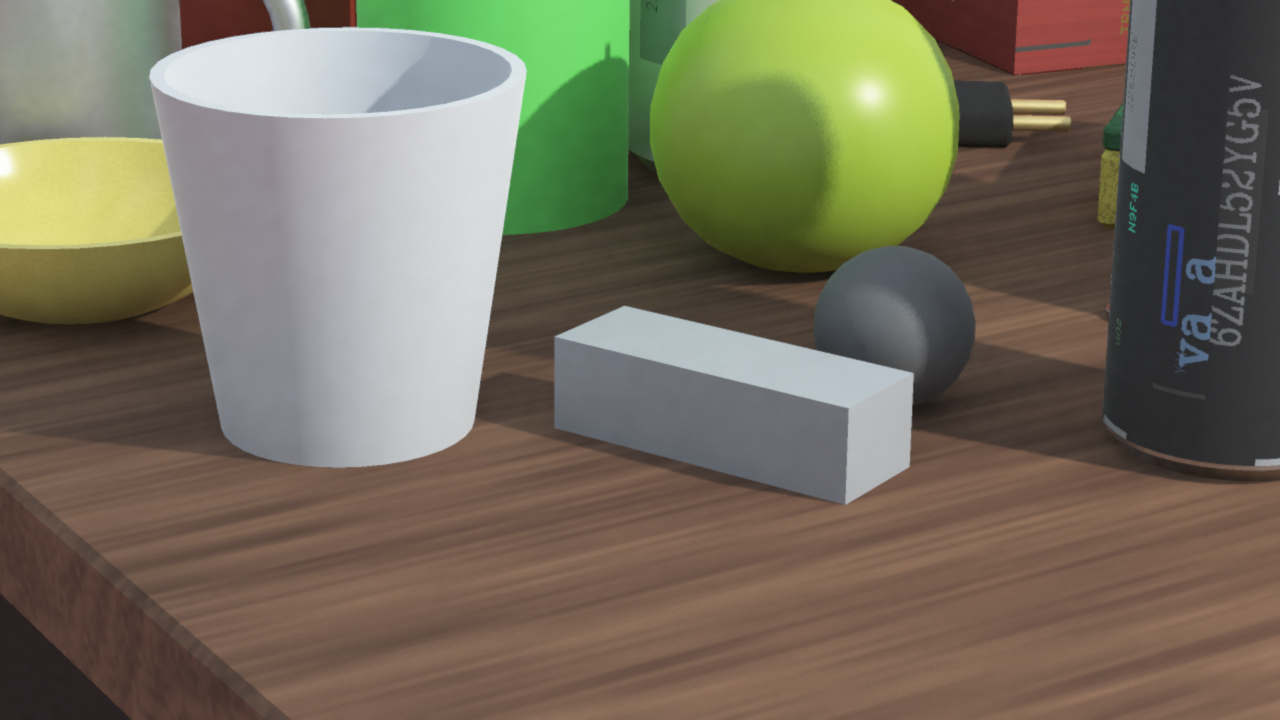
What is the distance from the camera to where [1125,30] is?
934 millimetres

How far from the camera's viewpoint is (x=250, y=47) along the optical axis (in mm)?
628

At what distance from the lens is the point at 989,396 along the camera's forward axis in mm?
645

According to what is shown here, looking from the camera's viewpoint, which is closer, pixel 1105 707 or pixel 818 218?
pixel 1105 707

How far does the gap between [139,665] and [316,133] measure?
0.356ft

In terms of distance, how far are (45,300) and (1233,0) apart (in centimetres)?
27.8

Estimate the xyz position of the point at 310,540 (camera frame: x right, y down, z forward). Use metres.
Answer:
(-0.064, 0.035, 0.565)

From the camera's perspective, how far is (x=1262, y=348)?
1.918ft

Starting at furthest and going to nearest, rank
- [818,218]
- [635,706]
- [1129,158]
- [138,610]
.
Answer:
[818,218] > [1129,158] > [138,610] > [635,706]

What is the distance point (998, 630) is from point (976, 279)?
209mm

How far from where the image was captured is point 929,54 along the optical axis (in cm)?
70.6

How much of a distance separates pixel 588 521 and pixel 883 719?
10.1cm

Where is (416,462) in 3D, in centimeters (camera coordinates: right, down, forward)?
(-4.7, 2.1, 60.4)

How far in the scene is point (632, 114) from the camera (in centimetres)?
80.9

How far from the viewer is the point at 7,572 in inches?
23.68

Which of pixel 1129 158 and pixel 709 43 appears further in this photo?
pixel 709 43

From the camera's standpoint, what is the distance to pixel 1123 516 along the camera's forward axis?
580 mm
